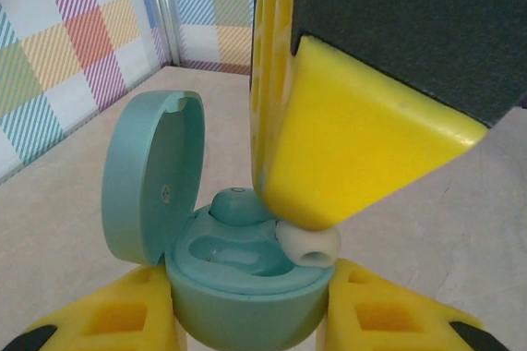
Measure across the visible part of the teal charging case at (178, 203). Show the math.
True size ≈ 5.6 cm
Endpoints: (116, 124), (291, 346)
Size in pixels = √((291 - 116)² + (346 - 124)²) = 283 px
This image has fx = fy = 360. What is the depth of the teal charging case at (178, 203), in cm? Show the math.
Depth = focal length × true size / size in pixels = 360 × 5.6 / 283 = 7.1 cm
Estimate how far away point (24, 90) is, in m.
0.563
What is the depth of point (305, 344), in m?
0.310
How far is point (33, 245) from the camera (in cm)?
43.0
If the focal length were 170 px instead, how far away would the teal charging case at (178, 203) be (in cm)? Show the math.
Depth = focal length × true size / size in pixels = 170 × 5.6 / 283 = 3.4 cm
